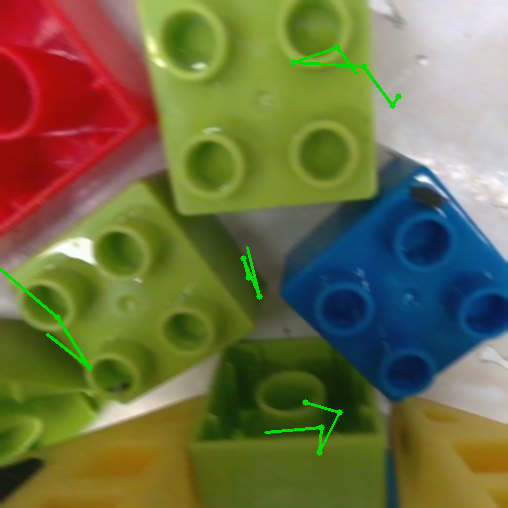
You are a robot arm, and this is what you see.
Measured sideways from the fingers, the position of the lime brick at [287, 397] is 0.4 cm left.
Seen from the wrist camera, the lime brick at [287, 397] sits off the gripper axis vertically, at 1.1 cm up.
